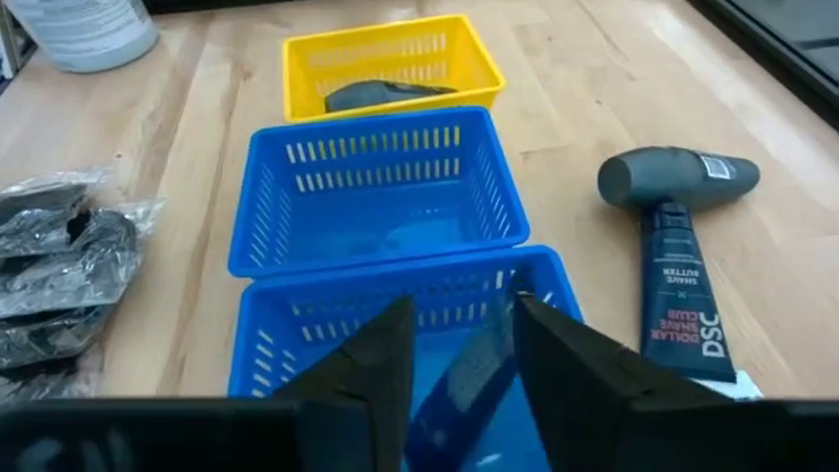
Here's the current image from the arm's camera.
For the longest reach from an image edge to the dark tube @ (683, 338), should the arm enter from the left or right edge?
(A) right
(B) left
(B)

To centre the dark tube @ (683, 338) in the frame, would a right or left pan of the camera help?
(A) right
(B) left
(A)

